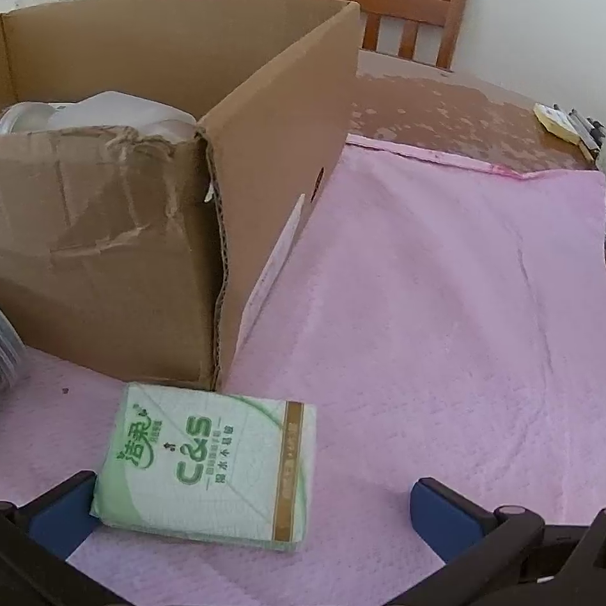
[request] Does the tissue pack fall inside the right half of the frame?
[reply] no
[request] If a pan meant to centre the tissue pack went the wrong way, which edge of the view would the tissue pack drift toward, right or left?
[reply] left
